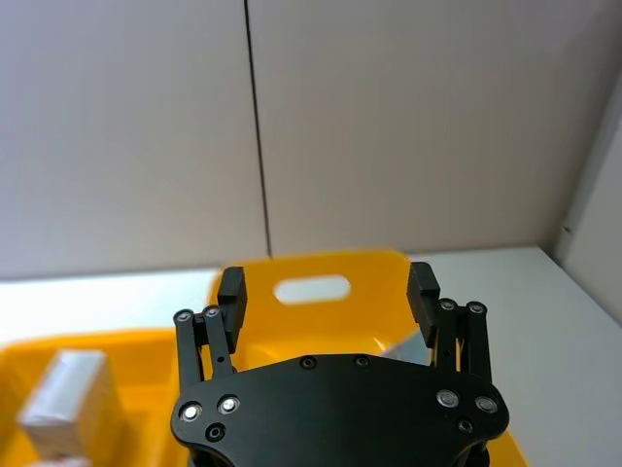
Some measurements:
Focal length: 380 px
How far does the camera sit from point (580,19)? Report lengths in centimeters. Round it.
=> That's 41 cm.
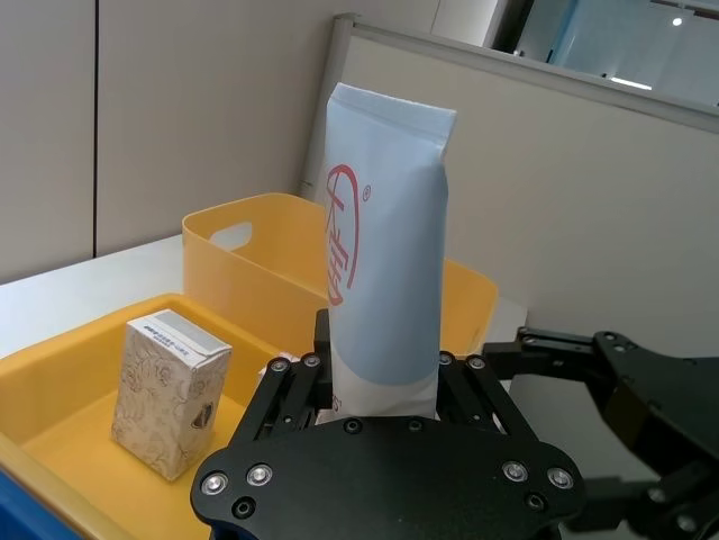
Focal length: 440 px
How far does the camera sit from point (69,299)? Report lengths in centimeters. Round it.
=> That's 44 cm.
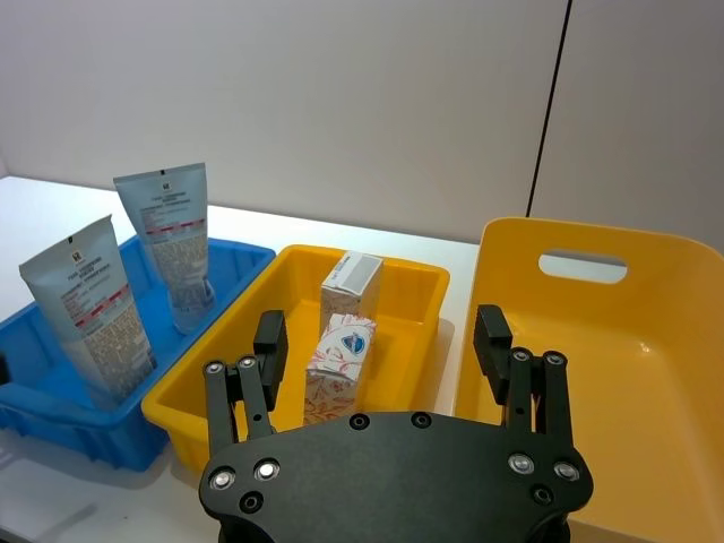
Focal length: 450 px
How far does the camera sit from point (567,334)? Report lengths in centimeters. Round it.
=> That's 46 cm.
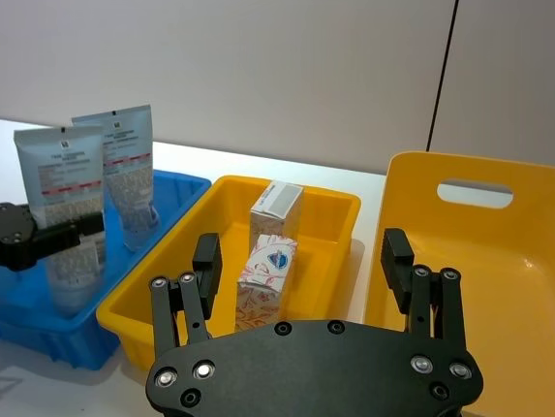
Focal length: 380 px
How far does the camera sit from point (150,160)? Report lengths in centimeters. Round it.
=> That's 39 cm.
